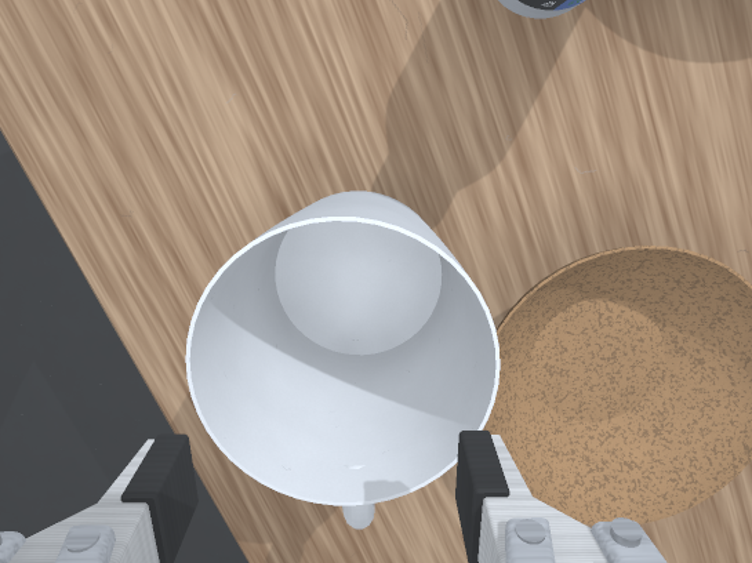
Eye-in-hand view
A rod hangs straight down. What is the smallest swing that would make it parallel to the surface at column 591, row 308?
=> 90°
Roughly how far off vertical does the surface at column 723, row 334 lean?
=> 44°
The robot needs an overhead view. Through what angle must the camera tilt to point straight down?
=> 15°
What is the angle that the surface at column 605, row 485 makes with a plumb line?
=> 41°
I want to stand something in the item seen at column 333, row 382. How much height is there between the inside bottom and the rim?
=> 9.7 cm
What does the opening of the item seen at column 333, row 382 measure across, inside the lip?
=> 8.1 cm
